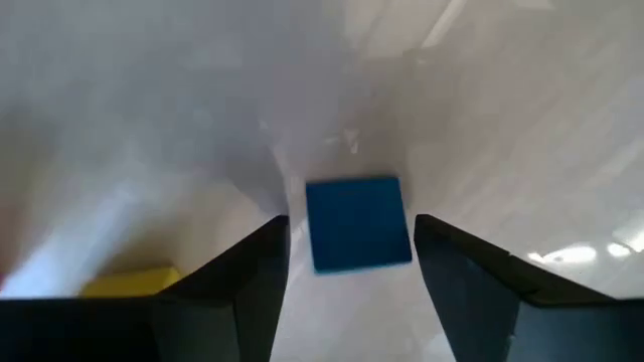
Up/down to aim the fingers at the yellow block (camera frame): down
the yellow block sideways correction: left by 7.5 centimeters
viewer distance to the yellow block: 11.6 centimeters
